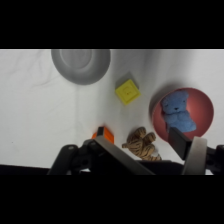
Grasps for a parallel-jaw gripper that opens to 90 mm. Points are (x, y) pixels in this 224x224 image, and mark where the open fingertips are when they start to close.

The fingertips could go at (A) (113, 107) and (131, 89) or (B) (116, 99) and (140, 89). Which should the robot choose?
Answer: B

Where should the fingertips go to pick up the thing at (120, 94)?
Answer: [[116, 99], [137, 83]]

